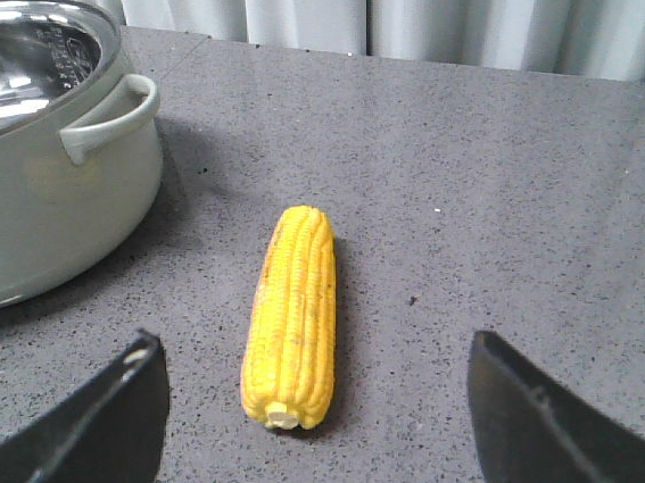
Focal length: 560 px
In pixel coordinates, is x of the pot handle minus x of the corn negative or positive?
A. positive
B. negative

B.

Would the pot handle be in the half of this photo touching the neighbouring image if the neighbour went on the right?
A. no
B. yes

A.

If the photo were read like a map with north at the top, which of the pot handle or the corn would be further north?
A. the corn
B. the pot handle

B.

